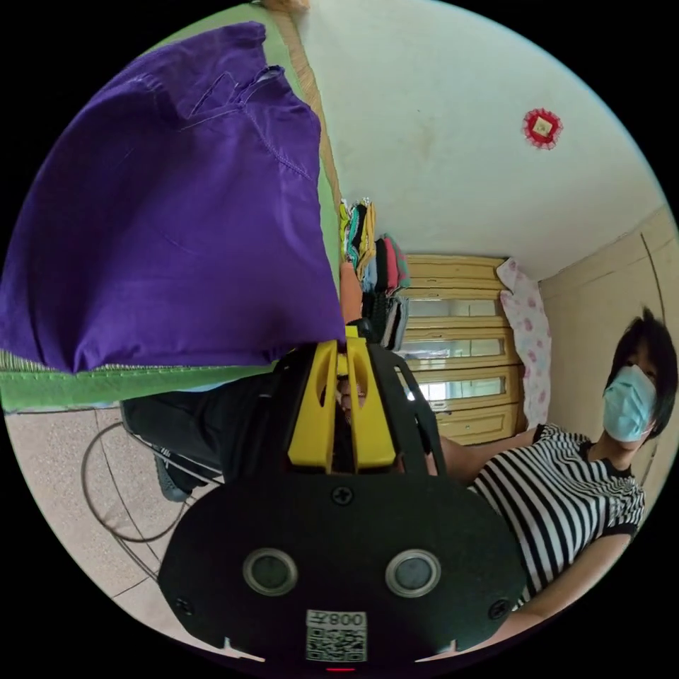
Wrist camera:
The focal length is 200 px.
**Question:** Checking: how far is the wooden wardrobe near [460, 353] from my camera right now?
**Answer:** about 1.70 meters

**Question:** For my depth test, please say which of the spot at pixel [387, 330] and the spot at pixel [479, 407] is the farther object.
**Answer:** the spot at pixel [479, 407]

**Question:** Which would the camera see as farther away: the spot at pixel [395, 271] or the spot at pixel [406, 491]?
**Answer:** the spot at pixel [395, 271]

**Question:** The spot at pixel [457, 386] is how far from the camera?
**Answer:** about 1.70 meters

